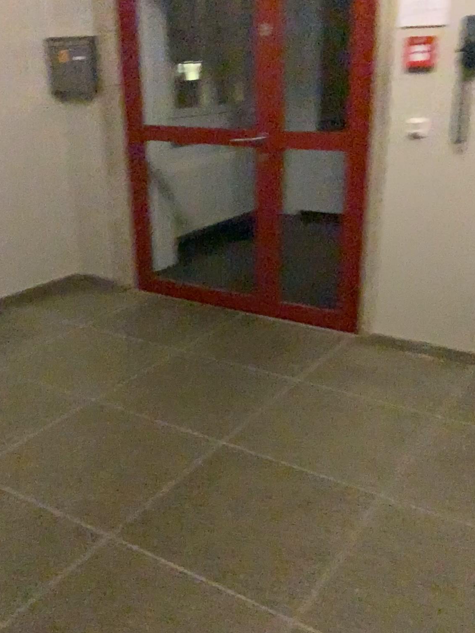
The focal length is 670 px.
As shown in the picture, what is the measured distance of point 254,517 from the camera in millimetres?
2296

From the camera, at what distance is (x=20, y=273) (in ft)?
14.4

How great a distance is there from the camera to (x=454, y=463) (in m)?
2.58

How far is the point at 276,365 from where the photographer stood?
3.44m

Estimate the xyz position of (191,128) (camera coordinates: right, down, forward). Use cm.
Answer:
(-29, -117, 417)

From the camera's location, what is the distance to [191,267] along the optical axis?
4.90m

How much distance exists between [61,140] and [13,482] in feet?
8.48

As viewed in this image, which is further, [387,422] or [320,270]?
[320,270]

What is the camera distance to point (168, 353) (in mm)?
3609

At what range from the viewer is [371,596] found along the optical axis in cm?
194

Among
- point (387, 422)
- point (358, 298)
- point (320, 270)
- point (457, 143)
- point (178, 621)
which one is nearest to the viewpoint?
point (178, 621)

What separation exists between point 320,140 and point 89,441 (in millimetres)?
1968

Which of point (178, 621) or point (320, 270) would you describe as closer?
point (178, 621)

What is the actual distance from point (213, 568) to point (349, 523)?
0.49m

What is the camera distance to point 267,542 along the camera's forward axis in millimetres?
2172

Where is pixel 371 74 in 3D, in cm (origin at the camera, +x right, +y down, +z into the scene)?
(66, -120, 332)

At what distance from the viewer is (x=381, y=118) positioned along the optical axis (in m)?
3.37

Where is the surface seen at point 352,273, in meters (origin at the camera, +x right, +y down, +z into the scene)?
(0.63, -0.23, 3.68)

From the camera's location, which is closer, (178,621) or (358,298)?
(178,621)

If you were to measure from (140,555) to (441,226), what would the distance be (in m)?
2.17

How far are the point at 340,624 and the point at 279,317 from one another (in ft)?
7.41

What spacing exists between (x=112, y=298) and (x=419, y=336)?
1.98m

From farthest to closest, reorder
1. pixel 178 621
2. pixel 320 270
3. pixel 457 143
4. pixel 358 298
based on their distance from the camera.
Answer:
pixel 320 270, pixel 358 298, pixel 457 143, pixel 178 621
